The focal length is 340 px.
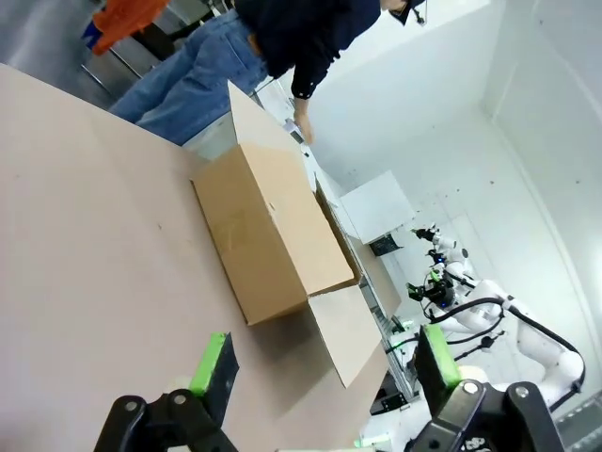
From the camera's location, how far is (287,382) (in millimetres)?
471

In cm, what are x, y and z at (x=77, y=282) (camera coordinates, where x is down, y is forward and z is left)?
(4.4, 25.0, 19.3)

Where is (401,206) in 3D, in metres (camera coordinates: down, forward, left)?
(-0.181, 2.469, -0.748)

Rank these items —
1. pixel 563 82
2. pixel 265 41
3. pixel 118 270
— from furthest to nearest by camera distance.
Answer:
pixel 563 82
pixel 265 41
pixel 118 270

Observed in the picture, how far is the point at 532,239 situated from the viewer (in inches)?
115.87

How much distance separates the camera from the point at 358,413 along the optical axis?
24.75 inches

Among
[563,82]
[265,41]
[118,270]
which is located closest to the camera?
[118,270]

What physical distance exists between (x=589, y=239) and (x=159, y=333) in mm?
3372

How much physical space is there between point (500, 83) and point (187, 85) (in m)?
2.835

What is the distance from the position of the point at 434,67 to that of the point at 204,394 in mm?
2630

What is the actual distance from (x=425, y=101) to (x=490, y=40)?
79.4cm

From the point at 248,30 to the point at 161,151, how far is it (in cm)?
76.7

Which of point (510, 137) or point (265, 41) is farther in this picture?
point (510, 137)

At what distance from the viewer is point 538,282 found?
2900 mm

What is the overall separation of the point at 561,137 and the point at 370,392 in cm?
263.0

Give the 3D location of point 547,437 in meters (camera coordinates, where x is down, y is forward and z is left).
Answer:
(0.056, 0.062, -0.067)

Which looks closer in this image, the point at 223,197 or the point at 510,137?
the point at 223,197

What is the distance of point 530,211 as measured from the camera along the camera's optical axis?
116.43 inches

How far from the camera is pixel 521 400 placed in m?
0.079

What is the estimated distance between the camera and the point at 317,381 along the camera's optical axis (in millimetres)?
554

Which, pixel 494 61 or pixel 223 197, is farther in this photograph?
pixel 494 61

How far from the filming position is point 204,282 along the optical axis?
0.424 metres

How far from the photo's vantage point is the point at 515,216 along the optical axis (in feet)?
9.897
